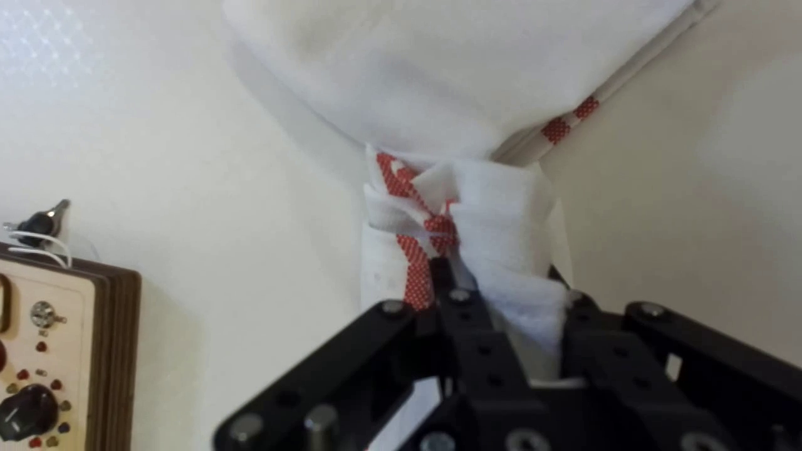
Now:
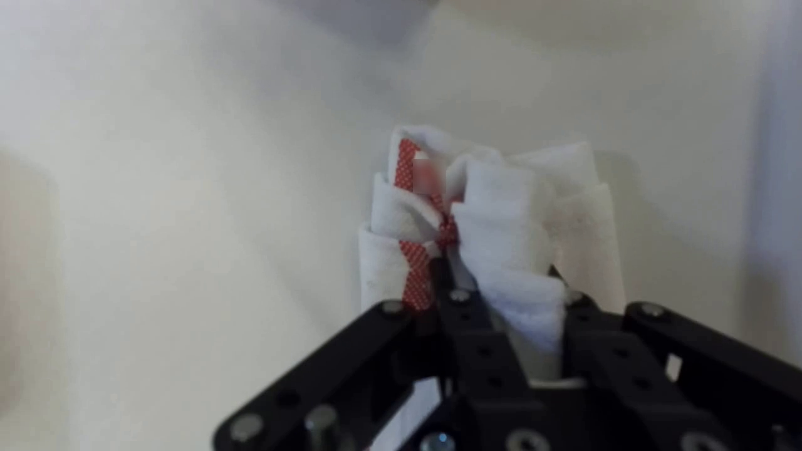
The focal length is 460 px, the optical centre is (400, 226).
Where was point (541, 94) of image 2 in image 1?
hidden
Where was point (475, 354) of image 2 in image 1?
on the gripper
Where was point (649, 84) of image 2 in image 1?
[744, 331]
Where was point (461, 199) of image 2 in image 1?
moved
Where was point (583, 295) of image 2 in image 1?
on the gripper
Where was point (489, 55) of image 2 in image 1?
[589, 282]
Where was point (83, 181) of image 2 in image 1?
[229, 328]
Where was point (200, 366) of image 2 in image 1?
out of view
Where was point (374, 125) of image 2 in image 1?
hidden
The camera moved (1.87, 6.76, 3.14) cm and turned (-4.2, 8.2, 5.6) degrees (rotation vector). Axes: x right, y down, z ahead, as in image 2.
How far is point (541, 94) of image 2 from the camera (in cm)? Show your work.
In image 1: hidden, so can't triangulate
Estimated depth ≈ 17.4 cm
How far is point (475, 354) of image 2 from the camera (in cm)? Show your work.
In image 1: it moves with the camera, so can't triangulate
Estimated depth ≈ 9.7 cm
